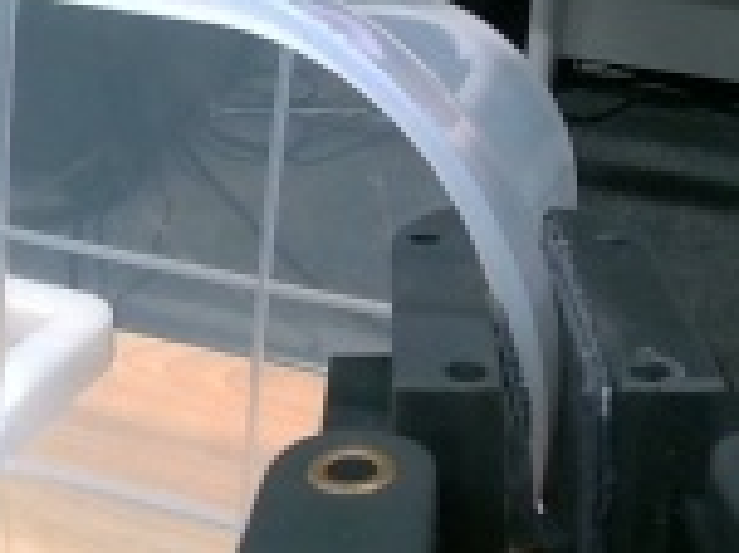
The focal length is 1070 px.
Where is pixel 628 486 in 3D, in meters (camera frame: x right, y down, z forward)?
(0.019, 0.015, 0.078)

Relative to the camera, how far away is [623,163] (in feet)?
5.951

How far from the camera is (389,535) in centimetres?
6.5

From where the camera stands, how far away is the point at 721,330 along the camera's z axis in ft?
4.864

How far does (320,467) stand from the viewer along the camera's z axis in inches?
2.83

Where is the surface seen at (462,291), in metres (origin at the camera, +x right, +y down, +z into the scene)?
(0.008, 0.001, 0.093)

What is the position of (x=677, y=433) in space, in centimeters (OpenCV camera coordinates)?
(2.3, 1.1, 7.8)

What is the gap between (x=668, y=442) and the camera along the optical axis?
0.255ft

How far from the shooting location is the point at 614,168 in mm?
1805

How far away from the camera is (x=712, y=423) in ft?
0.256

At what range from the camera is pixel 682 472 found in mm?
78

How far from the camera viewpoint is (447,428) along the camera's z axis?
79 mm
